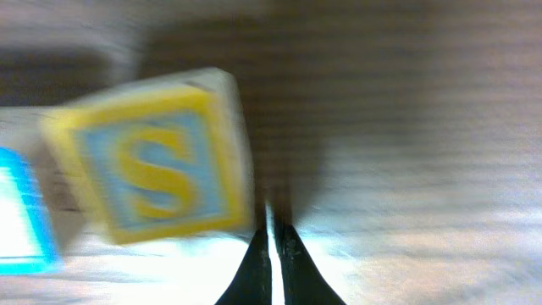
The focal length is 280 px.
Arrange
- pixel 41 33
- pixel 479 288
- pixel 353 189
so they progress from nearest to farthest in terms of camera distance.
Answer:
pixel 41 33 < pixel 353 189 < pixel 479 288

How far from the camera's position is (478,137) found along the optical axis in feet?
0.28

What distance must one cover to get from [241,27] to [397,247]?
92 mm

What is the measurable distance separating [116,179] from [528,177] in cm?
12.6

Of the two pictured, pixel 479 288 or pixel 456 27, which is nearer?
pixel 456 27

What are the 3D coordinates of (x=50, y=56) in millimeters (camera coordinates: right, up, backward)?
(-57, 25, -71)

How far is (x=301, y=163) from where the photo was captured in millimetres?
86

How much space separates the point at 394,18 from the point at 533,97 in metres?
0.05

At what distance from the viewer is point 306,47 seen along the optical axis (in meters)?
0.07

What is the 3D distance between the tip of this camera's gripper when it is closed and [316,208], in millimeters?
23

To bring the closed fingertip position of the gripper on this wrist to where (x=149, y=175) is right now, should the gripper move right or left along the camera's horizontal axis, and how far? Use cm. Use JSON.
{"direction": "left", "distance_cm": 2.6}

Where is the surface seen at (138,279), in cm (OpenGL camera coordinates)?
(-4.8, -4.7, -10.0)

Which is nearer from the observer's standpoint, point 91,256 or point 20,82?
point 20,82

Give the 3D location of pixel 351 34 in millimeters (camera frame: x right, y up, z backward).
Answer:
(22, 31, -73)

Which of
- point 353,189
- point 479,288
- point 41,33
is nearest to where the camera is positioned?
point 41,33

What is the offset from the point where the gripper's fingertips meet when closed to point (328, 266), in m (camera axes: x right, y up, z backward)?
(0.023, -0.008, -0.008)

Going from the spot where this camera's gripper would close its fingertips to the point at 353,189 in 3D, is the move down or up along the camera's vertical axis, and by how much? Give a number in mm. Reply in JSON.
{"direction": "up", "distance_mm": 22}

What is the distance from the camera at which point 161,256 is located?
97 millimetres

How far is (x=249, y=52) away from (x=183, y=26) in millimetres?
18

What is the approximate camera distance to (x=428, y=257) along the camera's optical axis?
10.3cm

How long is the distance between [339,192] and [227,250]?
0.145ft

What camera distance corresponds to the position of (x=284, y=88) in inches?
3.04

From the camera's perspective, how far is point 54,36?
6.9 cm

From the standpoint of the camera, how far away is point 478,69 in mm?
78

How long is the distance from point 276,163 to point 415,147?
44 millimetres

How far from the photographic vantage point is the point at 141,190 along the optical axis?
2.46 inches

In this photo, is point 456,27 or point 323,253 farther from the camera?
point 323,253
